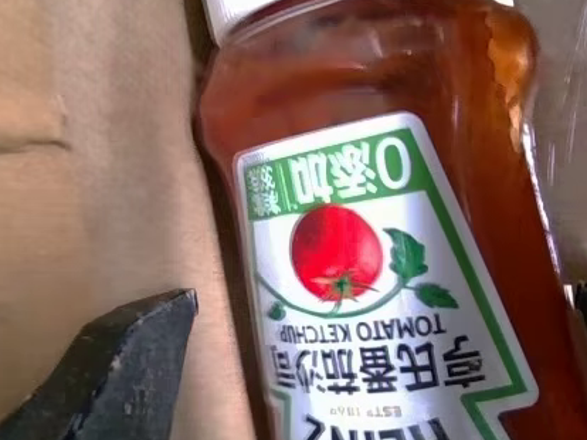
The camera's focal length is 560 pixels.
spatial distance the ketchup bottle located at (380, 312) to the spot at pixel (85, 217):
52 mm
the spot at pixel (291, 217) depth:
96 mm
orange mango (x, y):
orange mango not found
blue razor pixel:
blue razor not found
d(the spot at pixel (189, 415), the spot at pixel (299, 139)):
56 mm
